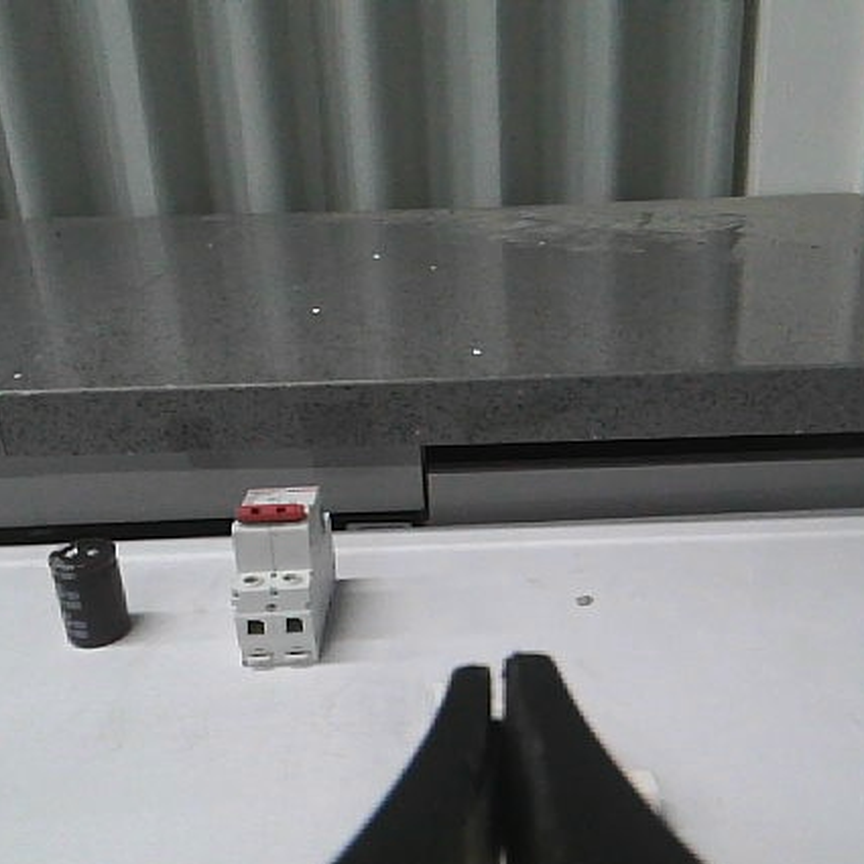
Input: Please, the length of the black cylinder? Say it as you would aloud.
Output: Five centimetres.
